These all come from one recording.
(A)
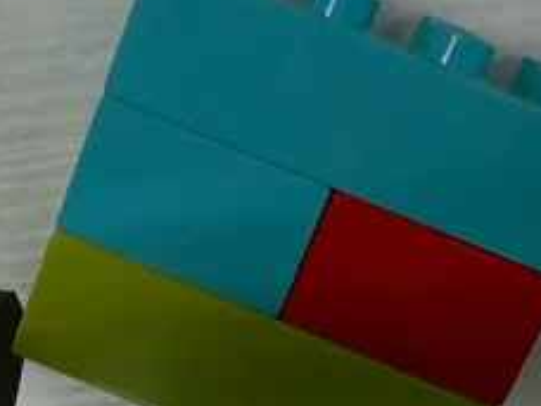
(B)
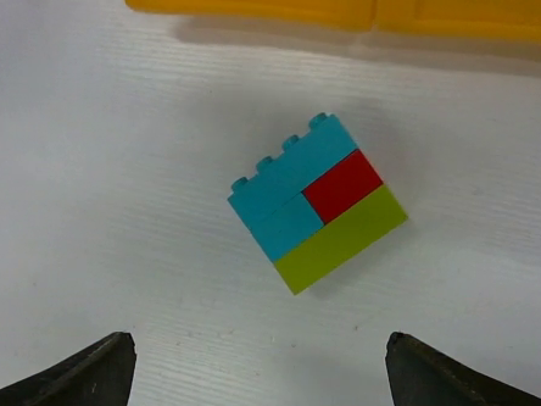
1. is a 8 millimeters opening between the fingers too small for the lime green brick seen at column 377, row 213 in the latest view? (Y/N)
Y
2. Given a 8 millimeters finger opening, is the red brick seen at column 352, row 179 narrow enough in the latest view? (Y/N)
N
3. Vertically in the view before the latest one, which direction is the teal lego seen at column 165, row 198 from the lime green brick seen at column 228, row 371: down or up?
up
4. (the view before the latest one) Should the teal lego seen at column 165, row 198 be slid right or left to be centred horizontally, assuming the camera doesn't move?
right
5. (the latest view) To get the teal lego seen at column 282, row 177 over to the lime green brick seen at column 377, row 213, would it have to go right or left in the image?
right
